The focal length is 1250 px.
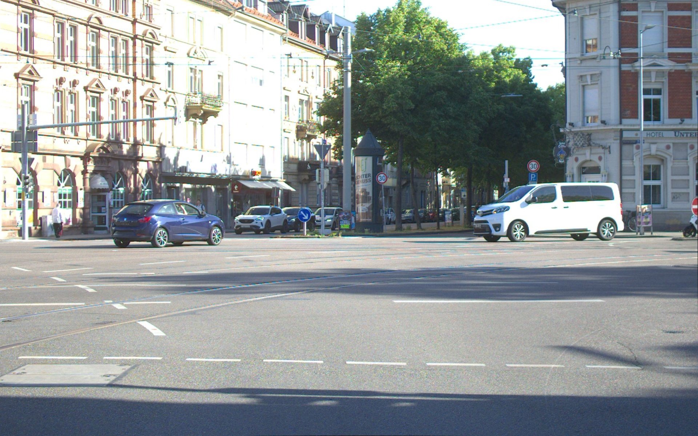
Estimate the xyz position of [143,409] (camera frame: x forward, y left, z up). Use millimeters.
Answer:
(8543, 1393, -1334)

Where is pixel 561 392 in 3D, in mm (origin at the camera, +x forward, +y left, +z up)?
(9528, -1642, -1361)

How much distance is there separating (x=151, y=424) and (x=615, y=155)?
51.8 metres

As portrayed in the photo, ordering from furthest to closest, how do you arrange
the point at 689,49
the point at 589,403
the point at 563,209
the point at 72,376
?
the point at 689,49 > the point at 563,209 > the point at 72,376 > the point at 589,403

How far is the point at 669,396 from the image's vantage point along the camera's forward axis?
31.1 feet

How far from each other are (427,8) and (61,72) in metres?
20.6

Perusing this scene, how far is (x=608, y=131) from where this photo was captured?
58242 millimetres

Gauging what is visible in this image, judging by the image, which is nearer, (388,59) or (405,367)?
(405,367)

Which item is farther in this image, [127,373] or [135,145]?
[135,145]

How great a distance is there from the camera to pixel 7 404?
8.53m

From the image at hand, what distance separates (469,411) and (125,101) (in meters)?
64.9

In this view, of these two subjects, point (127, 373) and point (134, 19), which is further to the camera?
point (134, 19)

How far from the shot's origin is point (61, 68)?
63.9m

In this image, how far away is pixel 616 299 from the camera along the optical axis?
17683 mm

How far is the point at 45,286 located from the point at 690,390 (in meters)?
11.9

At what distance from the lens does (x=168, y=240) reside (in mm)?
35842

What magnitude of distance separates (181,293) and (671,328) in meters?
7.23

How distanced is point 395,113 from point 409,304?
5131cm

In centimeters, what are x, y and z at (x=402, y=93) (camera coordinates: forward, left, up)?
(6621, -296, 633)

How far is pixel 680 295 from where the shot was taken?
59.9 feet

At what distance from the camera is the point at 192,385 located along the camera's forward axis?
31.5 feet

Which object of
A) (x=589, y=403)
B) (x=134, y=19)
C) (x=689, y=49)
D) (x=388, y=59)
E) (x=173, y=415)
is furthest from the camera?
(x=134, y=19)

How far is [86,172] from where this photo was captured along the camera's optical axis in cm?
6679
